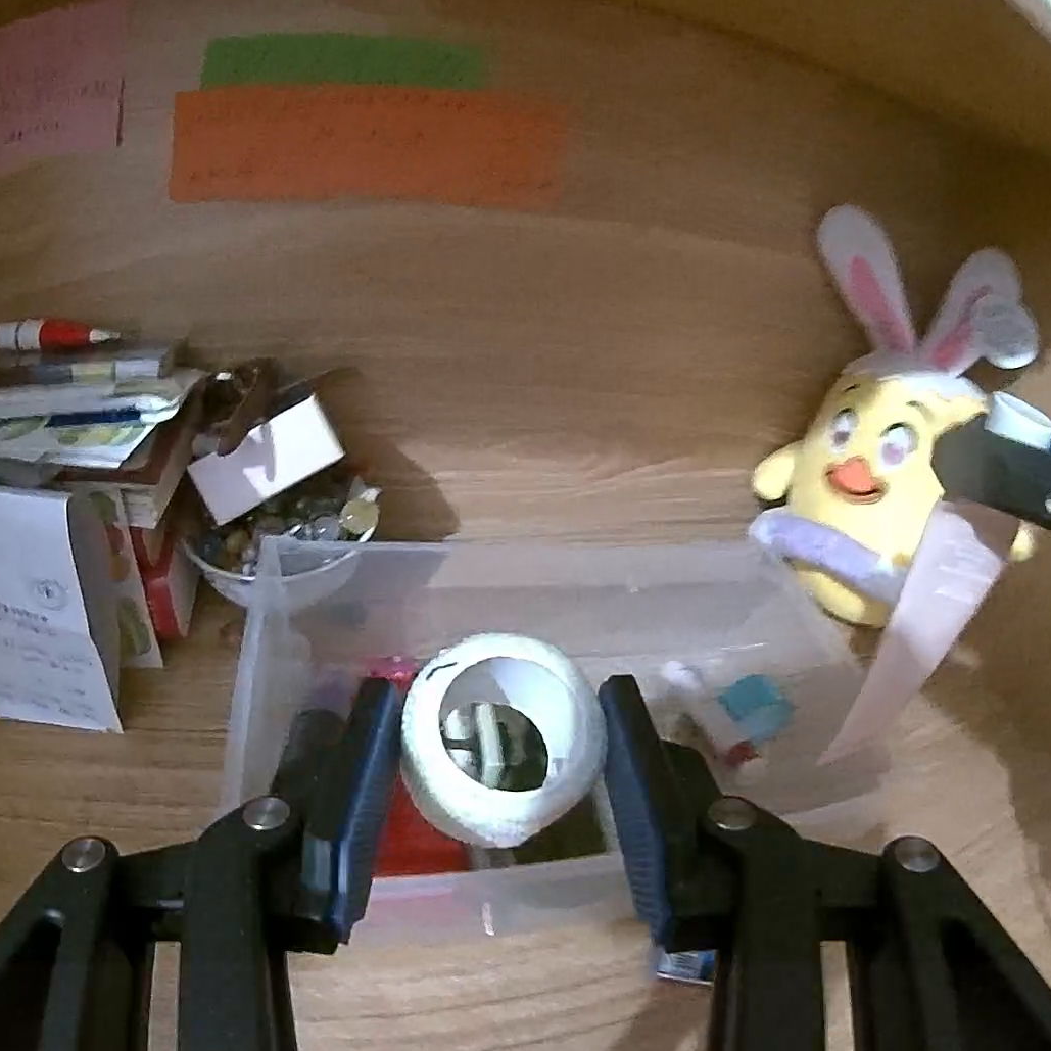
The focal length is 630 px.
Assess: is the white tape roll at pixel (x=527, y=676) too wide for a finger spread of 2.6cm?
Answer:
Yes
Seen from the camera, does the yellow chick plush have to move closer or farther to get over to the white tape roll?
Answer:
Closer
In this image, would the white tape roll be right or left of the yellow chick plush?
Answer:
Left
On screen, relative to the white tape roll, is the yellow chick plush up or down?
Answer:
Up
